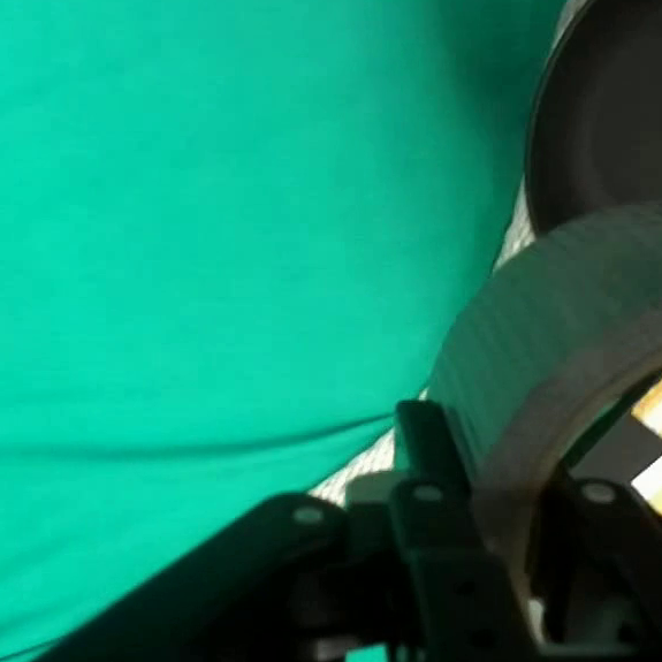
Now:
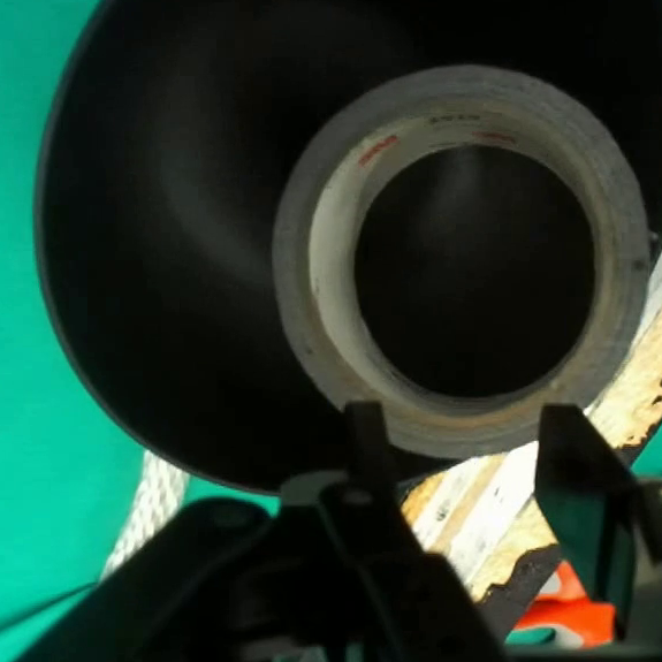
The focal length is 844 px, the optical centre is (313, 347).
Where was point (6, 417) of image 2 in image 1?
[376, 270]
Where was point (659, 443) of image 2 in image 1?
out of view
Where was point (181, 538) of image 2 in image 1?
on the gripper
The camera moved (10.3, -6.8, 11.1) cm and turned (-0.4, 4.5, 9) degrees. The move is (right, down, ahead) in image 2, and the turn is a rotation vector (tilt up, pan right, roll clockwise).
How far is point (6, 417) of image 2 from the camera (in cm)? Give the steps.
Same point in image 1: (376, 270)
Lens distortion: small
Corrected for the turn = (376, 270) rotated by (0.4, -4.5, -9) degrees = (297, 261)
Shift in x = 297 - 6 = 291 px
Pixels from centre = 297 - 313 = -16 px
Depth = (focal length · move right - pixels from centre · move ahead) / shift = (844 · 10.3 - (-16) · 11.1) / 291 = (8693.2 - (-177.6)) / 291 = 8870.8 / 291 = 30.5 cm
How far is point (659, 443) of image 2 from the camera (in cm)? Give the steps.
Same point in image 1: out of view, so can't triangulate
Depth ≈ 32.7 cm
